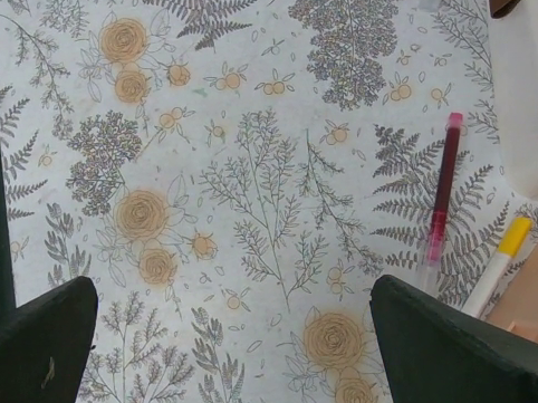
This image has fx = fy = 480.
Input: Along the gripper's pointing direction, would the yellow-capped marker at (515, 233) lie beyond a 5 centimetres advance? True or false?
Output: True
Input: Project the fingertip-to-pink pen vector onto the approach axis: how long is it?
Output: ~20.2 centimetres
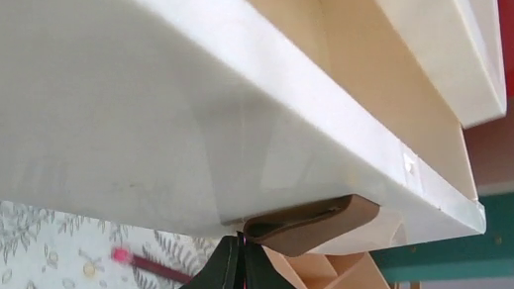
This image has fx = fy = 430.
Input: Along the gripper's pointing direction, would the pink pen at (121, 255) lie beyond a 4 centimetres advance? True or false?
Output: True
